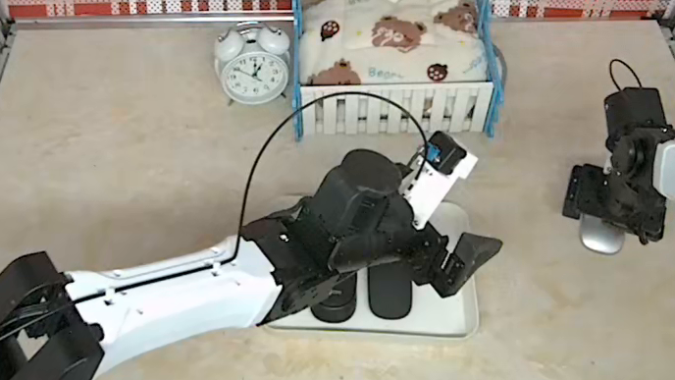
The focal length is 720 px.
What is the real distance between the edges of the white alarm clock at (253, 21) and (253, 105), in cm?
13.4
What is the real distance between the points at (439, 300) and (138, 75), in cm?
58.9
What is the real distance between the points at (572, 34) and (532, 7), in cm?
8.5
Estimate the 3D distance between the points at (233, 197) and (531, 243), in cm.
41.8
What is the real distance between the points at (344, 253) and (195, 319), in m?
0.173
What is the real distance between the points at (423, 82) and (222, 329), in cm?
55.9
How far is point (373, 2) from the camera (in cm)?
114.0
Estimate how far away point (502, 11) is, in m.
1.273
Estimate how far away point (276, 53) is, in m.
1.049
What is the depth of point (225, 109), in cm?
111.6
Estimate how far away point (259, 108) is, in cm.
110.8
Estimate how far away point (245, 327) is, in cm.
59.5
